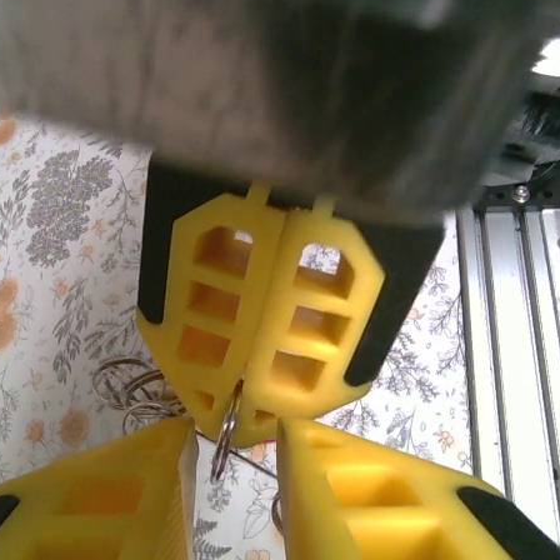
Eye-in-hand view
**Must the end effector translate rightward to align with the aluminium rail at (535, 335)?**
Yes.

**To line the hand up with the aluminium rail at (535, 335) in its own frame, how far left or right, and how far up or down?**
Right: 22.6 centimeters and down: 13.4 centimeters.

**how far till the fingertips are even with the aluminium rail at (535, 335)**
22.8 centimeters.

